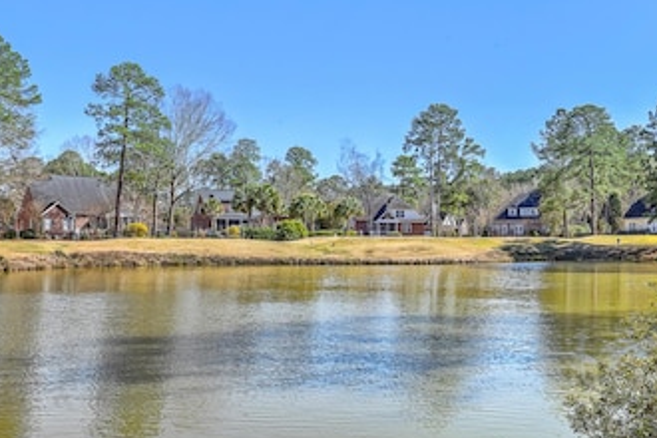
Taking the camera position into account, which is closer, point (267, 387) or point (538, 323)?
point (267, 387)

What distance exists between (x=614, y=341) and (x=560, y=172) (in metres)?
57.1

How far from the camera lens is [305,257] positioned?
49.2m

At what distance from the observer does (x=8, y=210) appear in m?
70.2

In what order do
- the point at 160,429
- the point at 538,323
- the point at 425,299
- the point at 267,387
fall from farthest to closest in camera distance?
the point at 425,299, the point at 538,323, the point at 267,387, the point at 160,429

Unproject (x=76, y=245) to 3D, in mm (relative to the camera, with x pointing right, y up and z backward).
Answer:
(-15661, -1753, -45631)

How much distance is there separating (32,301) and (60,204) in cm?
5021

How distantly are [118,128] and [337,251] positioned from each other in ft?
60.8

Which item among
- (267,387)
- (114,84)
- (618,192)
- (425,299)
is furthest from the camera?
(618,192)

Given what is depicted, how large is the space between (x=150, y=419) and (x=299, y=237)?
162 ft

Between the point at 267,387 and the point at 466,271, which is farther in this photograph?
the point at 466,271

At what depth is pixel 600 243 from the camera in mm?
56861

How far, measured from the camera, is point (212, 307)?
22.9 m

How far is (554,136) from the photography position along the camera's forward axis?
2737 inches

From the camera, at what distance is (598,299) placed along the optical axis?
25.1 metres

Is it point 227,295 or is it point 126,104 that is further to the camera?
point 126,104

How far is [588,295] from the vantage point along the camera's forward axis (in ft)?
87.8

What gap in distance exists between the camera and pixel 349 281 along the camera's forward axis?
35.1 metres

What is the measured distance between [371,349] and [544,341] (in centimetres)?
403

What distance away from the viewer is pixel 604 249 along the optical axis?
54.4 meters

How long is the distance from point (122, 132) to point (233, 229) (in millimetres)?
15423

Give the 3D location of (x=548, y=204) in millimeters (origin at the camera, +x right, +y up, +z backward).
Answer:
(22512, 1464, -72114)

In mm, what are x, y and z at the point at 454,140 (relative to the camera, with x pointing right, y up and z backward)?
(13354, 8168, -75013)
